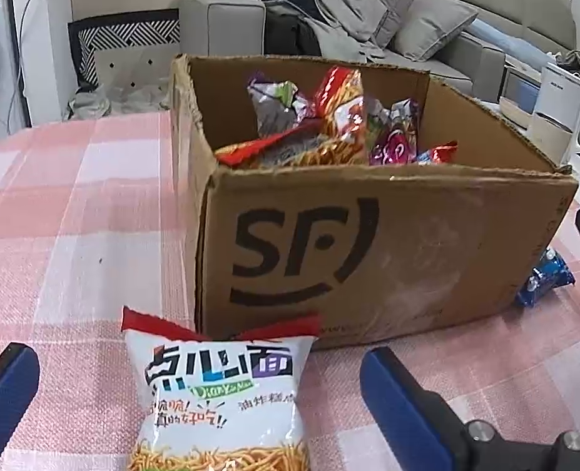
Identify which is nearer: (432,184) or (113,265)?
(432,184)

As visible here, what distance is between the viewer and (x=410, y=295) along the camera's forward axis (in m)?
0.25

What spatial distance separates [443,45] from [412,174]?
8.435ft

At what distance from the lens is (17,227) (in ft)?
1.02

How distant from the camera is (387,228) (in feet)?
0.66

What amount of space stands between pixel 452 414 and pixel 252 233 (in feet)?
0.40

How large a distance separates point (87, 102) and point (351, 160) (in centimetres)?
211.2

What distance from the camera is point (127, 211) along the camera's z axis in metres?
0.36

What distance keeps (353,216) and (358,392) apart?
12.6cm

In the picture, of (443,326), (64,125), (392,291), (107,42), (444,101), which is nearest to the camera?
(392,291)

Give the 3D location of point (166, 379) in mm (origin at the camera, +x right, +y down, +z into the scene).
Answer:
(-55, 68, 165)

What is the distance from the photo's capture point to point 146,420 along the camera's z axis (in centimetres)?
15.2

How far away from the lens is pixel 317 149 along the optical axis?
19.1 centimetres

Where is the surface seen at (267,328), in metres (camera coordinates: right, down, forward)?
(-0.012, 0.053, 0.218)

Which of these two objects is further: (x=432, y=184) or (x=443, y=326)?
(x=443, y=326)

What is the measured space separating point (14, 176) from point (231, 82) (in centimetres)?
29.6

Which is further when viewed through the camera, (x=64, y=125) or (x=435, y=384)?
(x=64, y=125)

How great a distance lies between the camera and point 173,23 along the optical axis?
2.26m

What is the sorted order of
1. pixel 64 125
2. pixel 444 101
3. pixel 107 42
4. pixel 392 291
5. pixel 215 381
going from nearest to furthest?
pixel 215 381, pixel 392 291, pixel 444 101, pixel 64 125, pixel 107 42

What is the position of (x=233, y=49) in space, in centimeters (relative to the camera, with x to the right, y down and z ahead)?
(-19.7, -75.4, 142.7)

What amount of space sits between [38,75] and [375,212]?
6.166 feet

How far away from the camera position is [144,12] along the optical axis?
2.15m

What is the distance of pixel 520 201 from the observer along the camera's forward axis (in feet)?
0.72
